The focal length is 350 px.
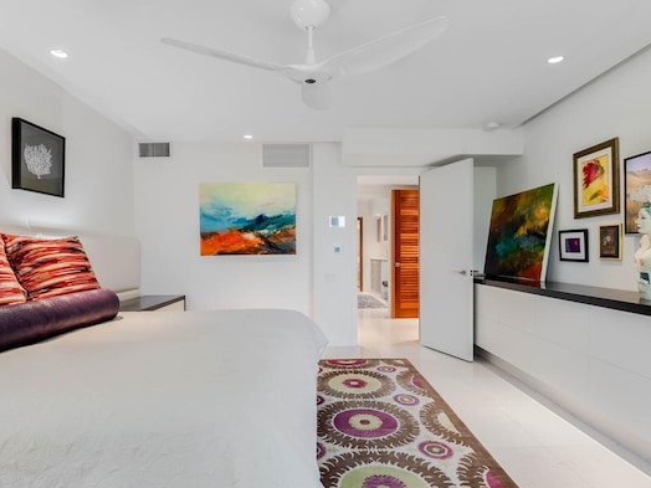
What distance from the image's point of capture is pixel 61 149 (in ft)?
9.53

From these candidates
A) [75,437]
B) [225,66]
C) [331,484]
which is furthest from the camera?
[225,66]

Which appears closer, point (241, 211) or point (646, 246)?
point (646, 246)

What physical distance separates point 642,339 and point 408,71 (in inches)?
87.3

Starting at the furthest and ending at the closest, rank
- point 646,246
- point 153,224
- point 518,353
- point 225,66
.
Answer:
point 153,224 > point 518,353 > point 225,66 > point 646,246

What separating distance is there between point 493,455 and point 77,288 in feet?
8.56

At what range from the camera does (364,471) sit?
1850 mm

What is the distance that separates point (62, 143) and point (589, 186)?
14.3ft

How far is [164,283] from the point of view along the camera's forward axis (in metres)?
4.23

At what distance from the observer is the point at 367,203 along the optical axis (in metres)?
9.71

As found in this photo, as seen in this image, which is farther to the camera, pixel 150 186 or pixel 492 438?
pixel 150 186

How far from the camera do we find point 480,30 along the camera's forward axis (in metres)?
2.15

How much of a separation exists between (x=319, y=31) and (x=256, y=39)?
40 cm

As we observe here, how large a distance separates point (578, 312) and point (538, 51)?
1.78 metres

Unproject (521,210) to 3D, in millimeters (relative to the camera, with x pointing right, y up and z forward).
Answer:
(2031, 343, 3672)

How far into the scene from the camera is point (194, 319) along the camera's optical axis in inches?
81.7

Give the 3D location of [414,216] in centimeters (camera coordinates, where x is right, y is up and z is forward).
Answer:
(159, 48, 632)

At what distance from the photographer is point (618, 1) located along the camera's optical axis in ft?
6.34

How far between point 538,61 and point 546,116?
3.85 ft

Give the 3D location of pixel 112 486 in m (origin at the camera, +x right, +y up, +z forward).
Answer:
(-0.51, -0.58, 0.83)

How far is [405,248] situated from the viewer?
20.3 ft

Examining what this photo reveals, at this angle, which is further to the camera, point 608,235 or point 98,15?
point 608,235

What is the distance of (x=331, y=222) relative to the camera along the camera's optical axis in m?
4.24
